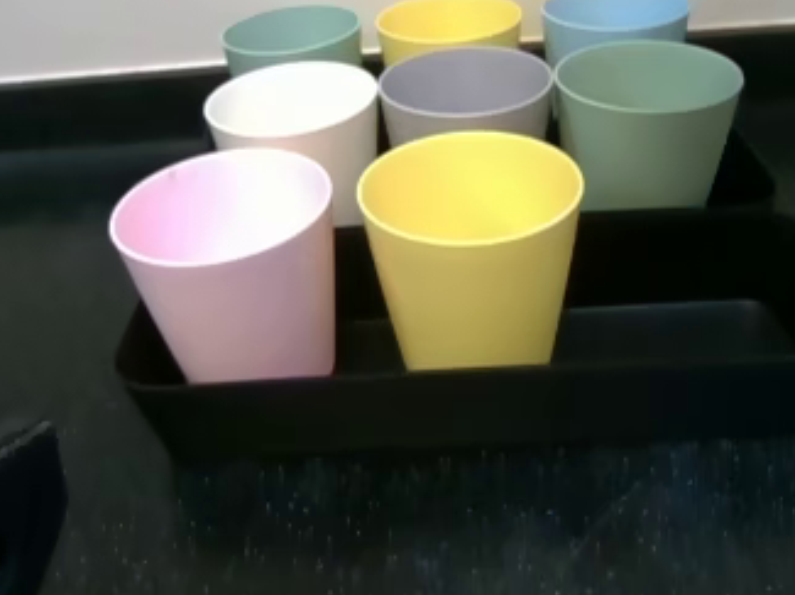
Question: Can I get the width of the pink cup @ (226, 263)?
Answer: ~6.6 cm.

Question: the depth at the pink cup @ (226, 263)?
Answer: ~24.1 cm.

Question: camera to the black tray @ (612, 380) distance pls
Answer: ~26.2 cm.

